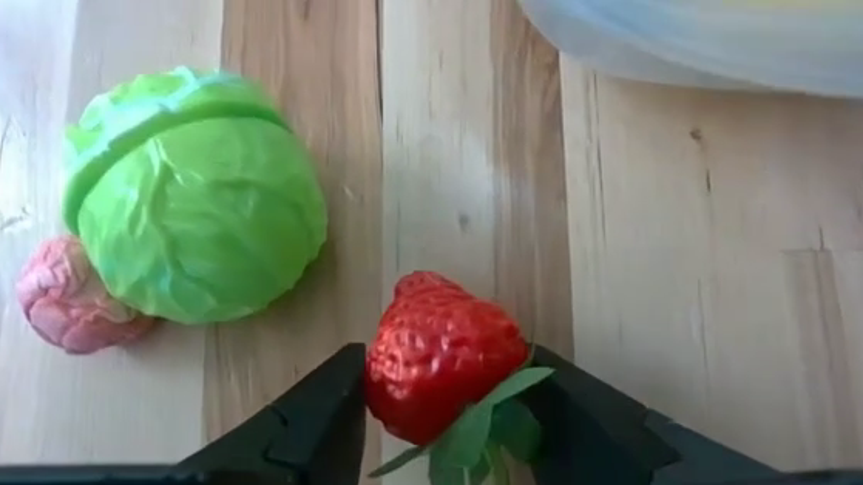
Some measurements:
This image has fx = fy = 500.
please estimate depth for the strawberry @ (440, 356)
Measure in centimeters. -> 8.5 cm
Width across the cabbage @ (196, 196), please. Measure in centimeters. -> 4.3 cm
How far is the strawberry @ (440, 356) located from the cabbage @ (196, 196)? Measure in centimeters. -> 4.9 cm
